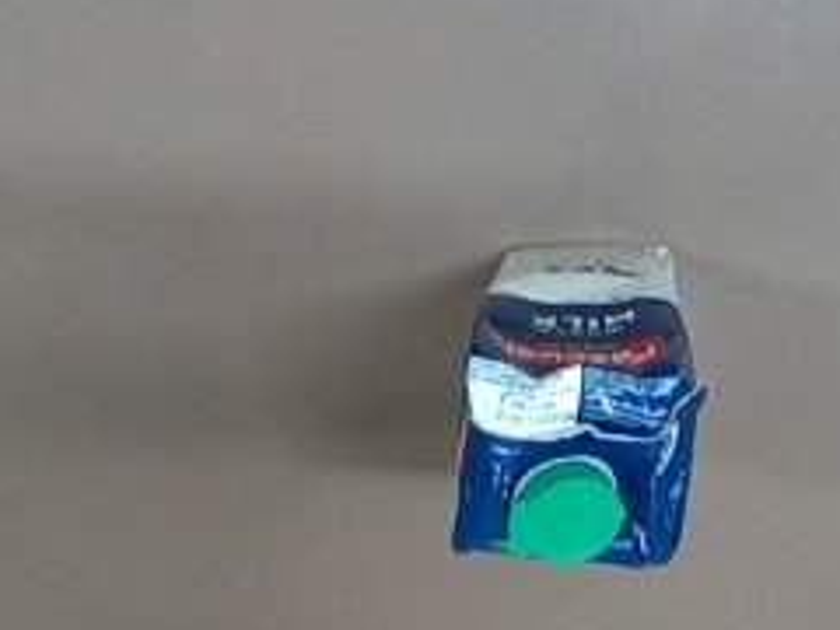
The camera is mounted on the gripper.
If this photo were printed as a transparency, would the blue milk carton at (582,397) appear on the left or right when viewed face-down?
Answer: Left
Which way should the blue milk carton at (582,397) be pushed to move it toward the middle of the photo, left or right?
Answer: Left
